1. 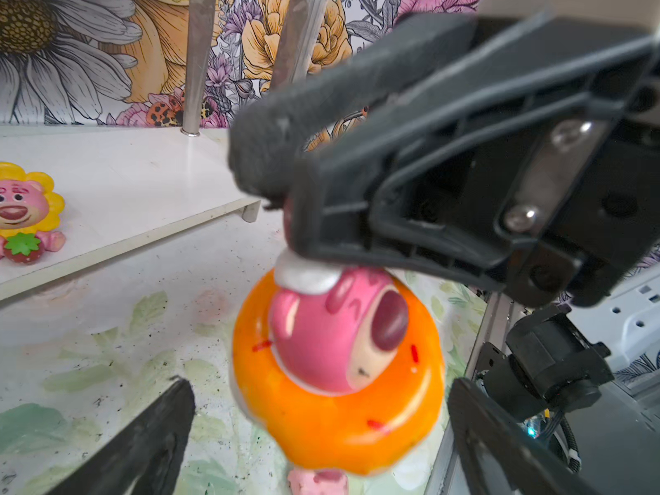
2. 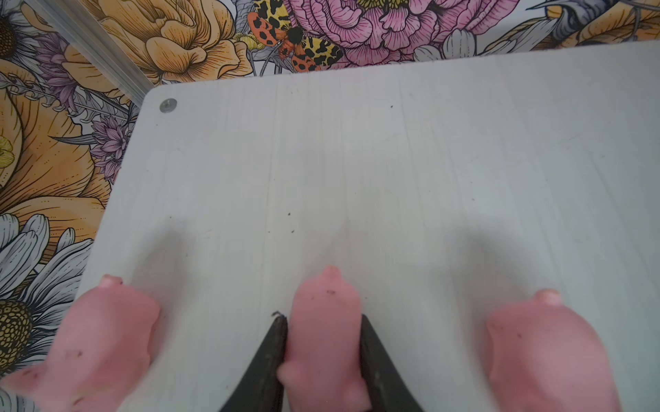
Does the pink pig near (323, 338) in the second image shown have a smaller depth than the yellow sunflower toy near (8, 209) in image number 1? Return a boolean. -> True
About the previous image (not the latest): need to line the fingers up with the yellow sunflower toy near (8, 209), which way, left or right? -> left
